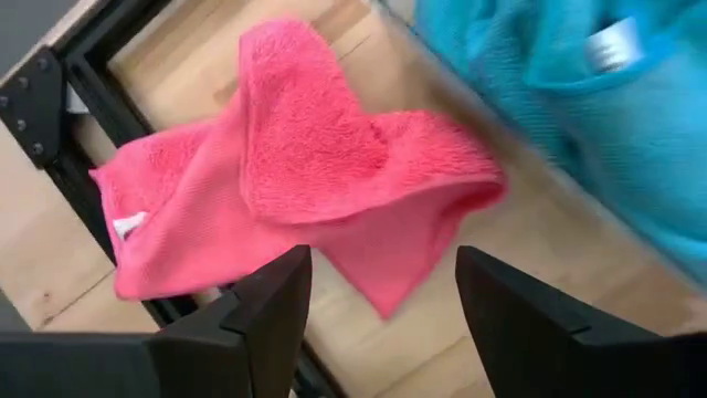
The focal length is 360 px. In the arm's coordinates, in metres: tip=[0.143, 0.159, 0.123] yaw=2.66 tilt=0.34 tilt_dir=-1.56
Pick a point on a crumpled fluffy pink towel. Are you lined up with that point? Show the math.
Crumpled fluffy pink towel: at (299, 188)
Where the gripper would land: (404, 221)
Error right in the picture ~ -0.063 m
Error up in the picture ~ 0.023 m
Picture right, in the arm's axes = (cos(yaw), sin(yaw)) = (cos(2.66), sin(2.66)) = (-0.886, 0.463)
Picture up, in the arm's axes = (-sin(yaw), cos(yaw)) = (-0.463, -0.886)
Move = error right * picture right + error up * picture up = -0.063 * (-0.886, 0.463) + 0.023 * (-0.463, -0.886) = (0.045, -0.050) m
Goal = tip + move = (0.143, 0.159) + (0.045, -0.050) = (0.188, 0.109) m
Length of the move = sqrt(0.045**2 + (-0.050)**2) = 0.067 m
Lined up (within 0.02 m)? 0.067 >= 0.02, so no
